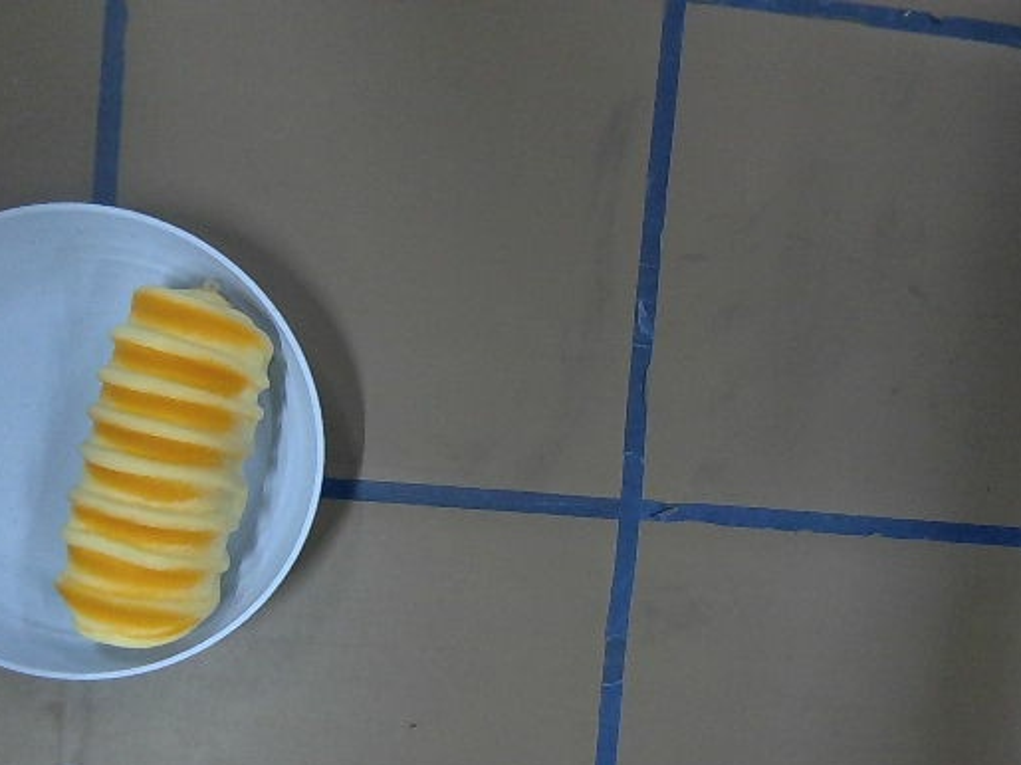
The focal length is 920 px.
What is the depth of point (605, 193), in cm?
42.4
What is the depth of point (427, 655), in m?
0.435
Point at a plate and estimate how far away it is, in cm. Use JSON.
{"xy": [28, 286], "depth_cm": 40.2}
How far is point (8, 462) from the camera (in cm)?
41.2
